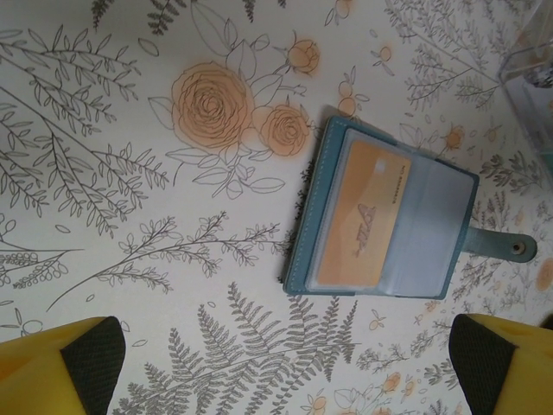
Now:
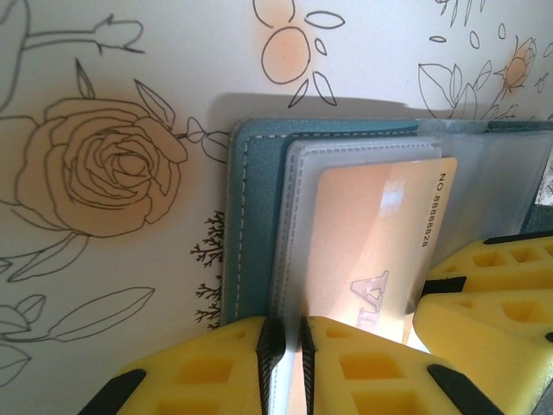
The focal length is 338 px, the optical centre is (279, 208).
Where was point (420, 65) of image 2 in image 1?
[400, 124]
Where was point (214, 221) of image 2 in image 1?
[311, 163]
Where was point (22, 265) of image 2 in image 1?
[253, 154]
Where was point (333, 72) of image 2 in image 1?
[363, 116]
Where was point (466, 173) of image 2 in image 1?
[423, 180]
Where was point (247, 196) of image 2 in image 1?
[326, 153]
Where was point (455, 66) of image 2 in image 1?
[418, 128]
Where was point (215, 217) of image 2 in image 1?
[311, 161]
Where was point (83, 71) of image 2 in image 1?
[288, 98]
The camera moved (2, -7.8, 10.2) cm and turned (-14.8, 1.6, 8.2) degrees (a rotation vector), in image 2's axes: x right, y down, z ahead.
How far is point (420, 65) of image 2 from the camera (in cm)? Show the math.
Same point in image 1: (400, 124)
Lens distortion: small
Without the rotation = (400, 124) rotated by (14.8, -1.6, -8.2) degrees = (381, 6)
Disparity in y = 6 - 65 = -59 px
Pixels from centre = 6 - 208 = -202 px
Depth = (focal length * move down - pixels from centre * move ahead) / disparity = (338 * (-7.8) - (-202) * 10.2) / (-59) = (-2636.4 - (-2060.4)) / (-59) = -576 / (-59) = 9.8 cm
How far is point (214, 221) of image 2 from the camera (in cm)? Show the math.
Same point in image 1: (311, 163)
Lens distortion: small
Without the rotation = (311, 163) rotated by (14.8, -1.6, -8.2) degrees = (290, 65)
Disparity in y = 65 - 221 = -156 px
Pixels from centre = 65 - 208 = -143 px
Depth = (focal length * move down - pixels from centre * move ahead) / disparity = (338 * (-7.8) - (-143) * 10.2) / (-156) = (-2636.4 - (-1458.6)) / (-156) = -1177.8 / (-156) = 7.5 cm
